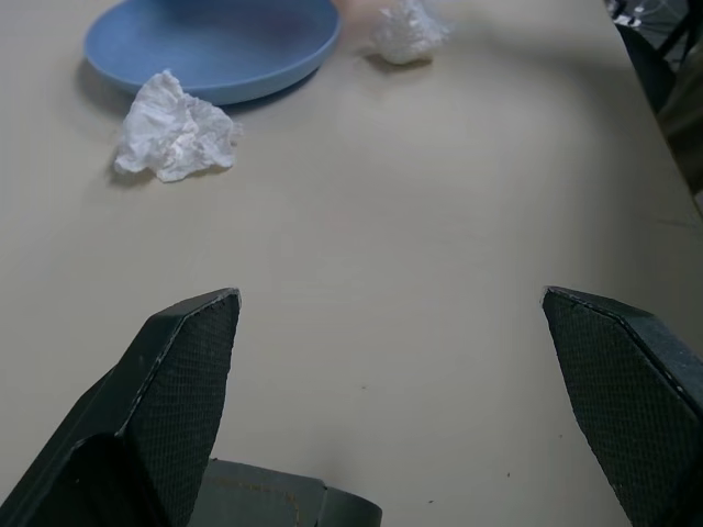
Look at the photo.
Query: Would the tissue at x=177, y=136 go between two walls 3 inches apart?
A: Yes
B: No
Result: A: Yes
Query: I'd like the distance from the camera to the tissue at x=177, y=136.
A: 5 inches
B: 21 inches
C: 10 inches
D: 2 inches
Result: C: 10 inches
